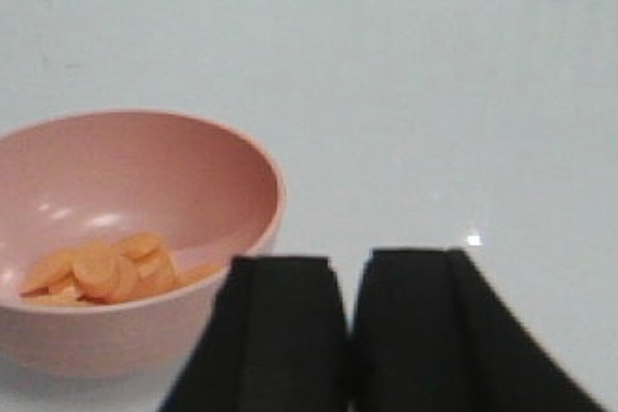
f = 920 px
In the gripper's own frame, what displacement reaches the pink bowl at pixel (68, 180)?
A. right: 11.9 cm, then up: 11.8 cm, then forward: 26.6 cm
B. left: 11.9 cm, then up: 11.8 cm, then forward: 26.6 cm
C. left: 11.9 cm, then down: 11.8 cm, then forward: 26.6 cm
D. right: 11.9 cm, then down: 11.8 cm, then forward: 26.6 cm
C. left: 11.9 cm, then down: 11.8 cm, then forward: 26.6 cm
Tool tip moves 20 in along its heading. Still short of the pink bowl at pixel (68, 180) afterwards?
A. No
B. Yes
A. No
